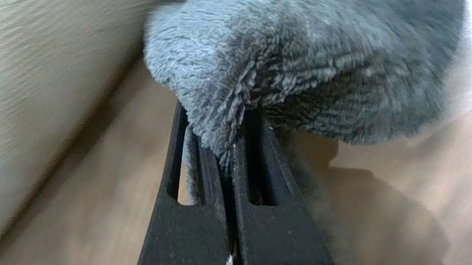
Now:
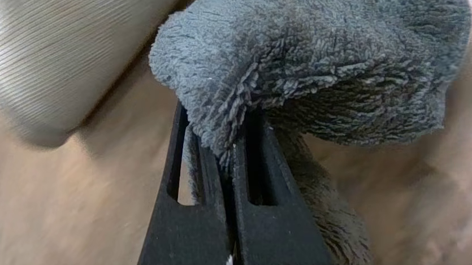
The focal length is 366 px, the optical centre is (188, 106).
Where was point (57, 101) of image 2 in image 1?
out of view
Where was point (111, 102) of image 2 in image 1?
[1, 254]
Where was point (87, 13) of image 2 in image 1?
out of view
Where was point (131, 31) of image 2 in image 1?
out of view
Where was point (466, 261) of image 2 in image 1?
out of view
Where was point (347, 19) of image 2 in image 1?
moved
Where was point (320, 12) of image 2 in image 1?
moved
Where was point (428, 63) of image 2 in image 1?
moved
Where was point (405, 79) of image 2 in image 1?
moved
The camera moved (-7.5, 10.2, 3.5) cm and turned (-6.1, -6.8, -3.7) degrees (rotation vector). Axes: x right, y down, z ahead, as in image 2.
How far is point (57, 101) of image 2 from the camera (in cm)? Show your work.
Same point in image 1: out of view, so can't triangulate
Depth by eye ≈ 29.3 cm
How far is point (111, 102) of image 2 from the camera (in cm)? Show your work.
Same point in image 1: (1, 254)
Lens distortion: small
Corrected for the turn = (1, 254) rotated by (6.1, 6.8, 3.7) degrees = (51, 194)
Shift in y = 194 - 102 = 92 px
Pixels from centre = 194 - 106 = 88 px
Depth = (focal length · move down - pixels from centre · move ahead) / shift = (366 · 10.2 - 88 · 3.5) / 92 = (3733.2 - 308) / 92 = 3425.2 / 92 = 37.2 cm
